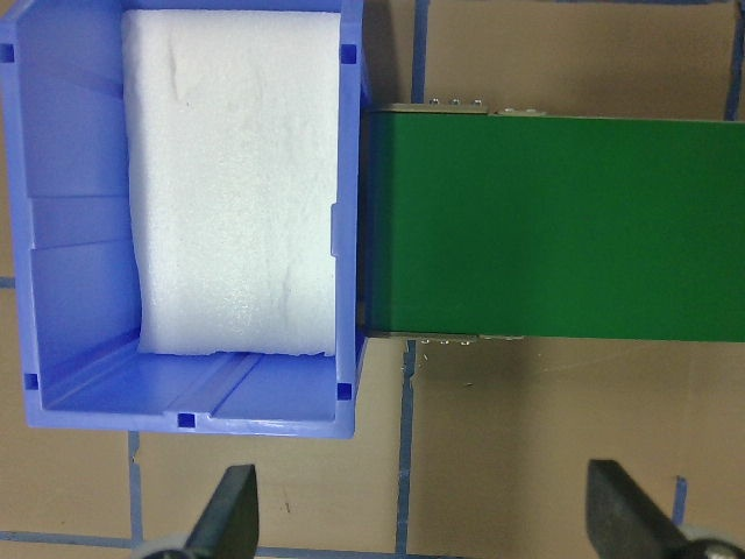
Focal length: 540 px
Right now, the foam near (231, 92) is 32.7 cm from the gripper tips.
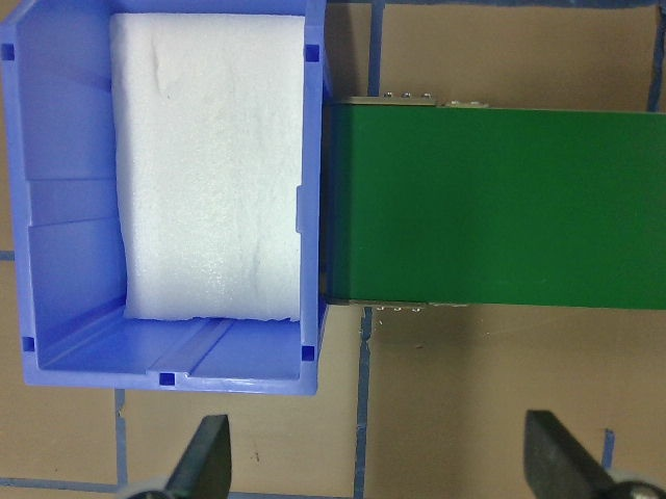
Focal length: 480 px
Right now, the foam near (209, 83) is 32.6 cm from the gripper tips.
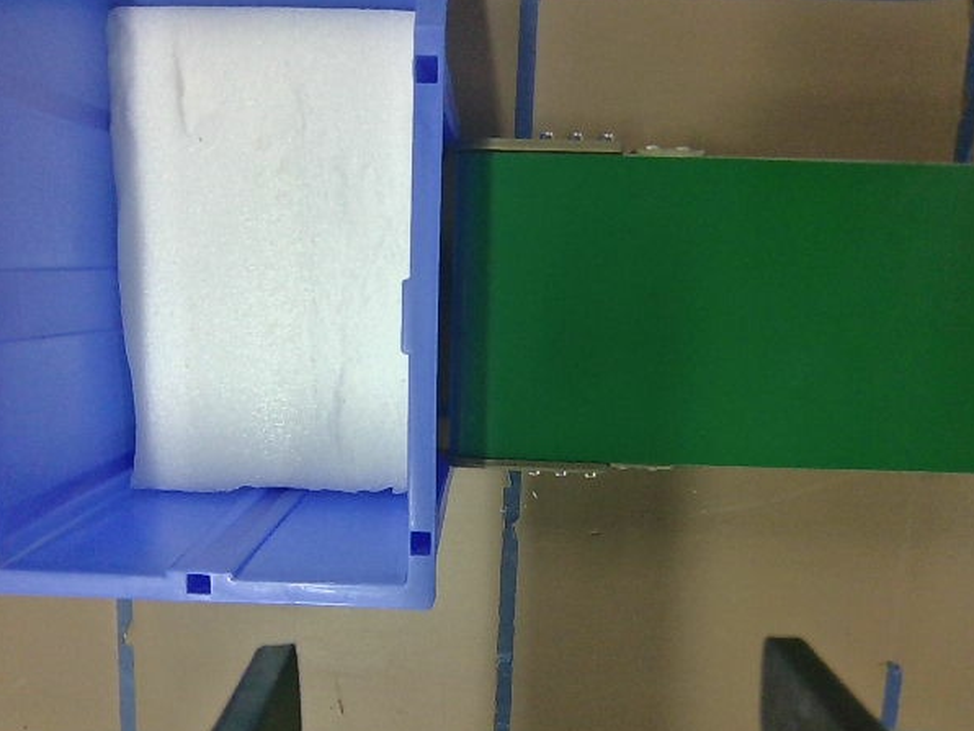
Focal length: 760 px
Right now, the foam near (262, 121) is 32.6 cm from the gripper tips.
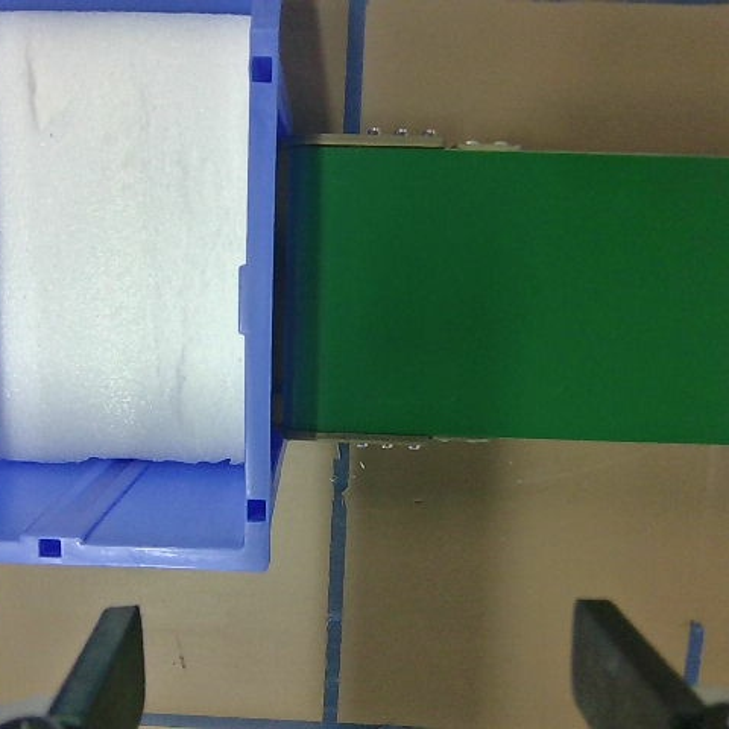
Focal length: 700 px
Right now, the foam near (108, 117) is 32.7 cm from the gripper tips.
